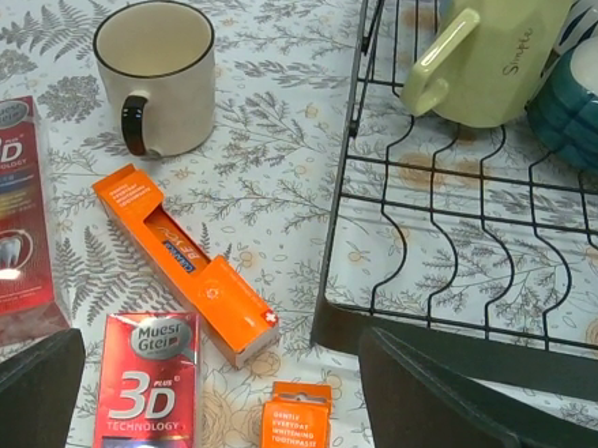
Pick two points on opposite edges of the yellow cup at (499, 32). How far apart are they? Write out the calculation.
True span ~ 8.1 cm
Endpoints: (442, 9), (550, 54)
Apparent span = sqrt((550 - 442)**2 + (54 - 9)**2) = 117 px
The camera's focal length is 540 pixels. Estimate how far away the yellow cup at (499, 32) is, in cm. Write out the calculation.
Depth = focal length * true span / apparent span = 540 * 8.1 / 117 = 37.4 cm
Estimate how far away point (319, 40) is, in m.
0.52
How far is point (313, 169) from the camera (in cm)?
43.2
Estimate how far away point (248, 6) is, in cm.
54.8
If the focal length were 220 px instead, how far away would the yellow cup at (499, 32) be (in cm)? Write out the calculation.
Depth = focal length * true span / apparent span = 220 * 8.1 / 117 = 15.2 cm
